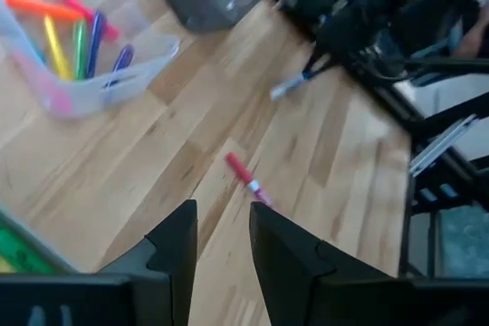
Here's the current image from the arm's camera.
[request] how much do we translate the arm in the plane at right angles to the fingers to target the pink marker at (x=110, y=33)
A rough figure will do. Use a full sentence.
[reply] In the wrist camera view, aligning the jaws with the pink marker at (x=110, y=33) takes a move of 125 millimeters to the left and 87 millimeters up.
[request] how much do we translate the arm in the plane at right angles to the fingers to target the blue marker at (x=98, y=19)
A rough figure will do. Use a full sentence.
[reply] In the wrist camera view, aligning the jaws with the blue marker at (x=98, y=19) takes a move of 135 millimeters to the left and 101 millimeters up.
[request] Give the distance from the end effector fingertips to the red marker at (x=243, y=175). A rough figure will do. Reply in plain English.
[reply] Straight-line range from the fingertips to the red marker at (x=243, y=175): 281 millimeters.
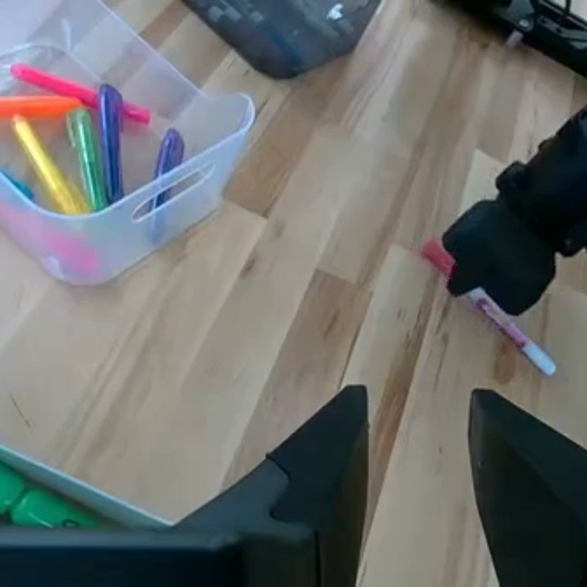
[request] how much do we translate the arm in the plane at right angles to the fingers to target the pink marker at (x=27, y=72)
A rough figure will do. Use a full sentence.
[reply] In the wrist camera view, aligning the jaws with the pink marker at (x=27, y=72) takes a move of 241 millimeters to the left and 82 millimeters up.
